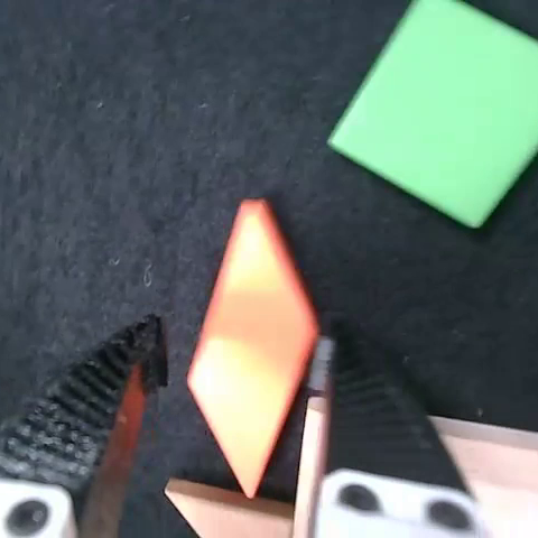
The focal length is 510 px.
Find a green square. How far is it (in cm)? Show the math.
Position in the image: (457, 103)
Edge pixels: (377, 60), (535, 152)
Size in pixels = √((535 - 377)² + (152 - 60)²) = 183 px
Actual size ≈ 3.8 cm
Distance = focal length · actual size / size in pixels = 510 · 3.8 / 183 = 10.6 cm
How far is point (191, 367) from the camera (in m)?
0.142
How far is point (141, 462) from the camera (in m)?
0.154
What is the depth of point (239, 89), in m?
0.126
